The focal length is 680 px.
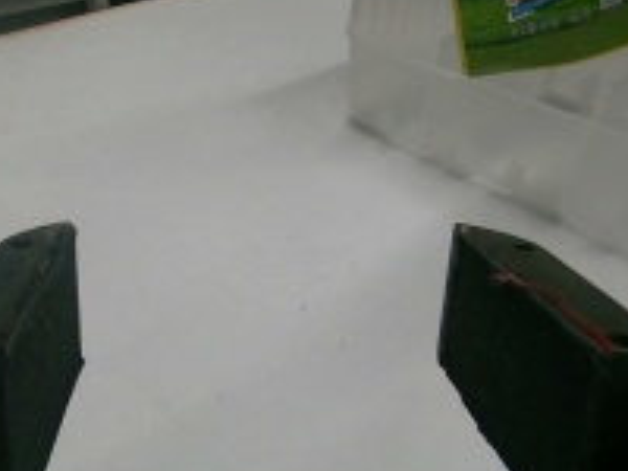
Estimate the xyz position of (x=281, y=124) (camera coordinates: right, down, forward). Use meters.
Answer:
(-0.020, -0.062, 0.383)

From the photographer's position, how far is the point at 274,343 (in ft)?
0.819

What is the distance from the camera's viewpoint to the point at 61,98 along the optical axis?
38.5 cm

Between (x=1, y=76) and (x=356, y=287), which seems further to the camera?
(x=1, y=76)

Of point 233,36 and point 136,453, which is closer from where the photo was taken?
point 136,453

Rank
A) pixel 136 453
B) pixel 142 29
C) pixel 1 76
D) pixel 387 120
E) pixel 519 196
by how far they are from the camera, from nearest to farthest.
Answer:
pixel 136 453 → pixel 519 196 → pixel 387 120 → pixel 1 76 → pixel 142 29

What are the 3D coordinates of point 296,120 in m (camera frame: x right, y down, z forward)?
(-0.011, -0.065, 0.389)

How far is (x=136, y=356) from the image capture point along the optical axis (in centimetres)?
23.5

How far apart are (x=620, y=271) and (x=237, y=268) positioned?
0.524ft

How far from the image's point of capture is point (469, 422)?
23.2 centimetres

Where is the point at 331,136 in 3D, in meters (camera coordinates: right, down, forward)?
(0.008, -0.054, 0.377)

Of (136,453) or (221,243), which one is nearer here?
(136,453)

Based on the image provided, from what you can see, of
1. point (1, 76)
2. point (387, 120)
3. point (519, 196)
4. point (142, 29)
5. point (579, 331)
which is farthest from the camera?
point (142, 29)

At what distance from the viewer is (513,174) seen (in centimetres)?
33.1

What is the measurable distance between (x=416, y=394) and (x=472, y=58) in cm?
16.9

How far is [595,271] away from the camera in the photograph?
306mm

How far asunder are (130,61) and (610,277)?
0.305 metres

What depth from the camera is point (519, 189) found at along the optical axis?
334 millimetres

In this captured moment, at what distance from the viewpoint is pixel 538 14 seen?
32.6cm

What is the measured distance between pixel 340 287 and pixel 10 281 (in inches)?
8.16

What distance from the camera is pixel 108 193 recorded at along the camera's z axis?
0.314 meters

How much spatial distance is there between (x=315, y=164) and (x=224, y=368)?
0.145m

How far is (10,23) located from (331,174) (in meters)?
1.601
